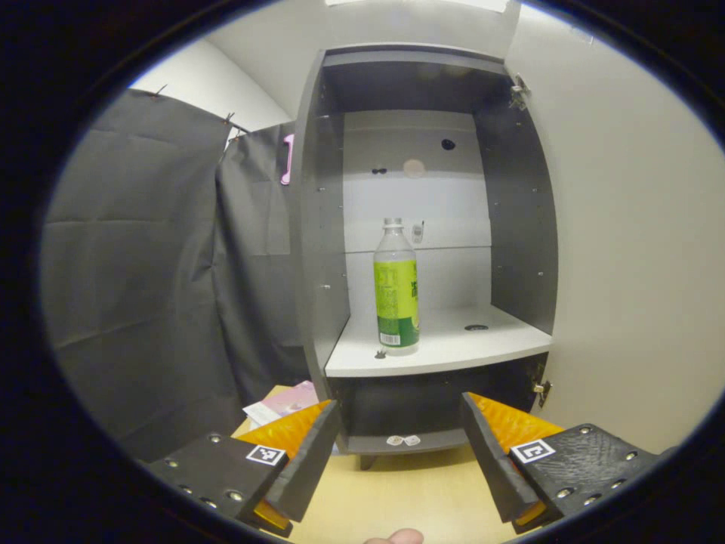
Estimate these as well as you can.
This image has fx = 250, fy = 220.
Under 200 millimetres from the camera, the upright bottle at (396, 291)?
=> No.
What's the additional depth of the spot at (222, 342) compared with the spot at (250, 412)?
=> Subtracting the depth of the spot at (250, 412) from that of the spot at (222, 342) gives 400 millimetres.
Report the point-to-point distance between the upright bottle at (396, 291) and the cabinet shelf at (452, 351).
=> Taking depth into account, the upright bottle at (396, 291) and the cabinet shelf at (452, 351) are 143 millimetres apart.
